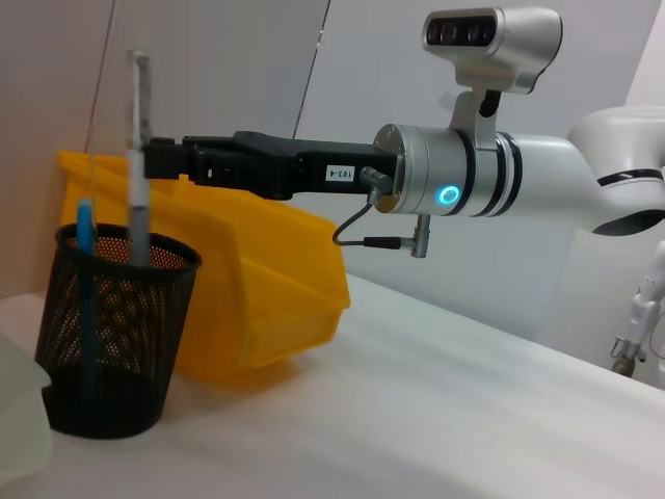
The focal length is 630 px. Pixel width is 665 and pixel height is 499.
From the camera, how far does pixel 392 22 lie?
2.690 ft

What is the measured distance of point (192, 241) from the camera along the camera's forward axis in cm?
43.6

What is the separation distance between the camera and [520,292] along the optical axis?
32.39 inches

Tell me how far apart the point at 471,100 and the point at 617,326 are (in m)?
2.210

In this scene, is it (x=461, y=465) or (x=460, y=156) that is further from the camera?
(x=461, y=465)

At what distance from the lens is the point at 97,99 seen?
0.518 m

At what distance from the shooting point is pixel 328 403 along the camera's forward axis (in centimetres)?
48.0

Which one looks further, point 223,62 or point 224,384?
point 223,62

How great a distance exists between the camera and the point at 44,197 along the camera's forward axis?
501 millimetres

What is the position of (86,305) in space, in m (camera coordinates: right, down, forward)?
(-0.128, 0.029, 0.343)

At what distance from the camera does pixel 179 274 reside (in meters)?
0.352

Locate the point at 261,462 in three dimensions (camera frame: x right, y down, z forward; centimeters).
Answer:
(-3.8, 12.6, 38.0)

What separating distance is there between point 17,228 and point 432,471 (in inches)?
13.94

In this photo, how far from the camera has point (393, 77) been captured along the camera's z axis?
32.65 inches

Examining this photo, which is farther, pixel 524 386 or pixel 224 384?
pixel 524 386

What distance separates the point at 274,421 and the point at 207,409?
0.046 metres

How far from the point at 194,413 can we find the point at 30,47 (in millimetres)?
278
